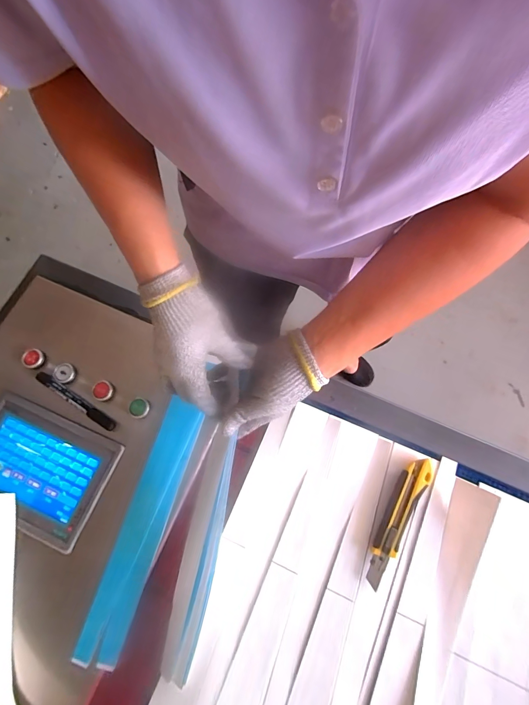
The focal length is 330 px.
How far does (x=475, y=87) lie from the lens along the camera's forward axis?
15.1 centimetres

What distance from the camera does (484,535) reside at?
42.1cm

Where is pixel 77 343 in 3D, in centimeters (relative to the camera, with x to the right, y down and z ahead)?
(-29.4, -1.5, 52.4)

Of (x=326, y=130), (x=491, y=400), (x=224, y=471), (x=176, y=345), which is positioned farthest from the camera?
(x=491, y=400)

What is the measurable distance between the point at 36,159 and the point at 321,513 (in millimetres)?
1901

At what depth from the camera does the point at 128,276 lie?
1.379 m

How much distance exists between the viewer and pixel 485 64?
0.143 metres

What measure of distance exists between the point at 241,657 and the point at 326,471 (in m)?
0.240

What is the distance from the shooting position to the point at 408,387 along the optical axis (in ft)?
4.235

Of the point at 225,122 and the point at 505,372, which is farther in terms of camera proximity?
the point at 505,372

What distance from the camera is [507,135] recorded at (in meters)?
0.175

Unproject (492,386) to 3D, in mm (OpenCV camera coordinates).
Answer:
(852, 128, 1244)

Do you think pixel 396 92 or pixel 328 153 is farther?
pixel 328 153

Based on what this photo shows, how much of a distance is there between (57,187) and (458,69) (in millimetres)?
1784

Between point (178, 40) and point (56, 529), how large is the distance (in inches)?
20.89

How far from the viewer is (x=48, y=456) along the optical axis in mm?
465

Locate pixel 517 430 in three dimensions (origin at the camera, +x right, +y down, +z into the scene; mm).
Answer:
(901, 280, 1188)

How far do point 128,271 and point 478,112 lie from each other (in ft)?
4.649

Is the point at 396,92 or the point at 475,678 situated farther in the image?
the point at 475,678

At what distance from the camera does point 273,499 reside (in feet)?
1.486

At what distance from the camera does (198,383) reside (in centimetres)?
32.9

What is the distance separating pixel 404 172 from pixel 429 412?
1.199m

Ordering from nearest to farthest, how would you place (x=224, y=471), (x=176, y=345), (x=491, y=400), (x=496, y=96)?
(x=496, y=96), (x=176, y=345), (x=224, y=471), (x=491, y=400)
